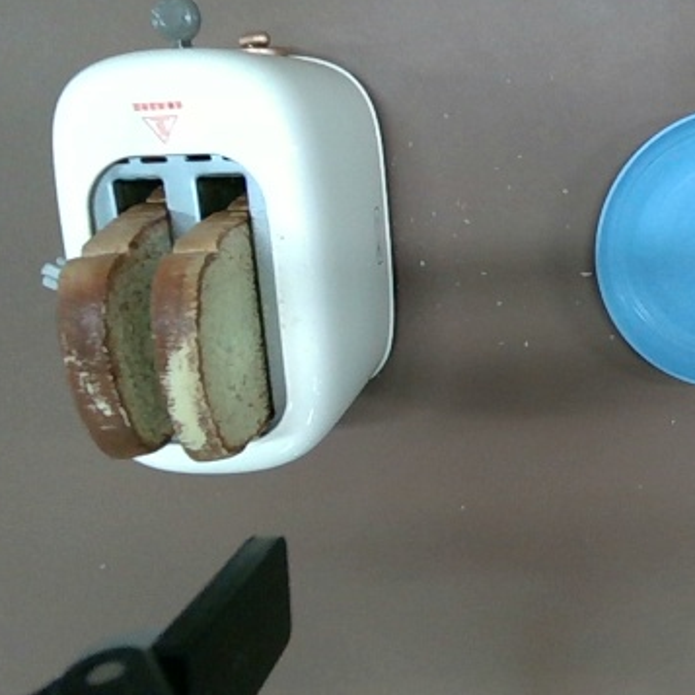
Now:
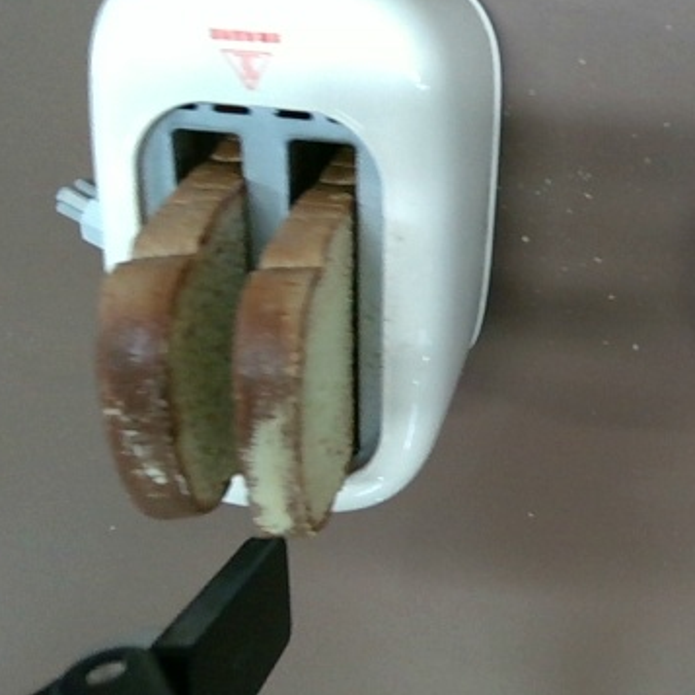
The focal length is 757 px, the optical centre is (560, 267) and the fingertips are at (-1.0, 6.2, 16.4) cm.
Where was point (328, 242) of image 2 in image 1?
[222, 237]
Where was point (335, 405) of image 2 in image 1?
[244, 366]
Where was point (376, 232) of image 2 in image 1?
[266, 236]
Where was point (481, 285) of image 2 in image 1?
[385, 299]
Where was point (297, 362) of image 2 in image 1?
[195, 309]
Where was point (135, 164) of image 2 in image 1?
[88, 207]
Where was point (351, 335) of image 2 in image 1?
[257, 319]
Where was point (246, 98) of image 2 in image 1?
[162, 149]
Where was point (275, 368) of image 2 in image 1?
[180, 313]
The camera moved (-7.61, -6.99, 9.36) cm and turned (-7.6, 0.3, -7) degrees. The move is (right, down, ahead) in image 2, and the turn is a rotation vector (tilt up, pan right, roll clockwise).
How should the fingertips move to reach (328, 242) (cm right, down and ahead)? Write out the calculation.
Match in image 1: (222, 237)
Lens distortion: small
Corrected for the turn = (222, 237) rotated by (7.6, -0.3, 7) degrees = (224, 93)
Parallax in y = 93 - 242 = -149 px
Pixels from centre = 93 - 267 = -174 px
Depth = (focal length * move down - pixels from centre * move ahead) / parallax = (757 * (-6.99) - (-174) * 9.36) / (-149) = (-5291.43 - (-1628.64)) / (-149) = -3662.79 / (-149) = 24.6 cm
Right of the camera = (x - centre x) * depth / focal length = (328 - 560) * 24.6 / 757 = -7.5 cm
Down from the camera = (y - centre y) * depth / focal length = (242 - 267) * 24.6 / 757 = -0.8 cm
Offset = (right, down, depth) - fingertips = (-7.5, -0.8, 24.6) - (-1.0, 6.2, 16.4) = (-6.5, -7.0, 8.2) cm
Between the fingers? no
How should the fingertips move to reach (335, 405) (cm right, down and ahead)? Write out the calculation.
Match in image 1: (244, 366)
Lens distortion: small
Corrected for the turn = (244, 366) rotated by (7.6, -0.3, 7) degrees = (237, 226)
Parallax in y = 226 - 405 = -179 px
Pixels from centre = 226 - 267 = -41 px
Depth = (focal length * move down - pixels from centre * move ahead) / parallax = (757 * (-6.99) - (-41) * 9.36) / (-179) = (-5291.43 - (-383.76)) / (-179) = -4907.67 / (-179) = 27.4 cm
Right of the camera = (x - centre x) * depth / focal length = (335 - 560) * 27.4 / 757 = -8.1 cm
Down from the camera = (y - centre y) * depth / focal length = (405 - 267) * 27.4 / 757 = 5.0 cm
Offset = (right, down, depth) - fingertips = (-8.1, 5.0, 27.4) - (-1.0, 6.2, 16.4) = (-7.1, -1.2, 11.0) cm
Between the fingers? no
